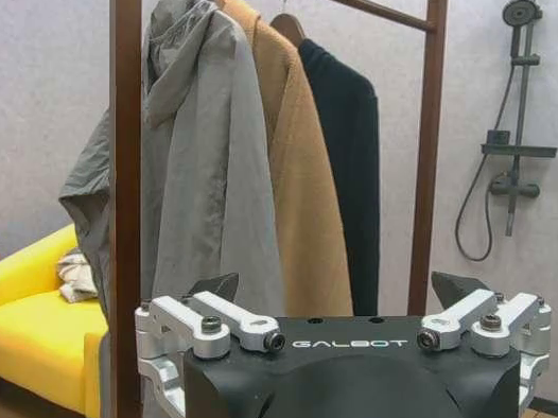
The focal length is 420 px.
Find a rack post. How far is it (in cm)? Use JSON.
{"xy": [127, 153], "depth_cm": 60.8}
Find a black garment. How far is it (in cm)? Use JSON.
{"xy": [345, 97], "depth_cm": 65.4}
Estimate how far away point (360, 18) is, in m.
2.004
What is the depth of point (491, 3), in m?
1.770
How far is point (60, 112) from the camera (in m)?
2.029
